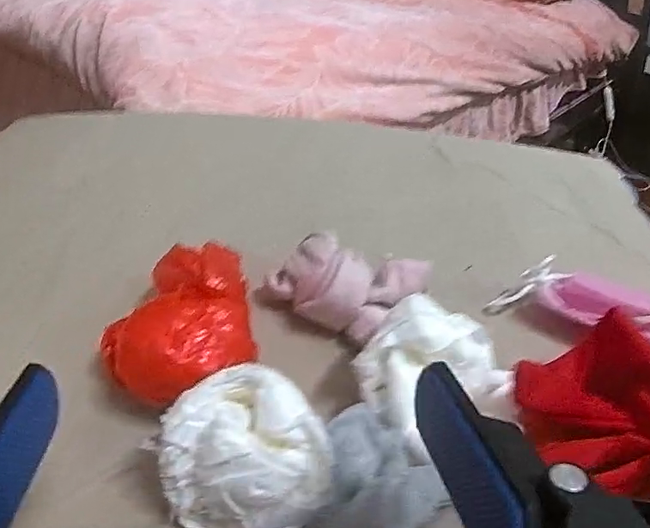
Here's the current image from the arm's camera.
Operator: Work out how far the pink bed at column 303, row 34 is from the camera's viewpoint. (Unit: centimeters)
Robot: 67.4 centimeters.
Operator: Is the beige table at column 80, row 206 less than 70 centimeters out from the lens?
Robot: Yes.
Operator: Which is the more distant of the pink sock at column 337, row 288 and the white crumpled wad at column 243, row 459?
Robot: The pink sock.
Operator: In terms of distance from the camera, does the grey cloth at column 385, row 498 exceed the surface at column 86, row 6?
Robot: No.
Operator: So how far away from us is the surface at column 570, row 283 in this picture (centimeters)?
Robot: 24.9 centimeters.
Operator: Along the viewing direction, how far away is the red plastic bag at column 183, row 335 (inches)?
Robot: 7.1 inches.
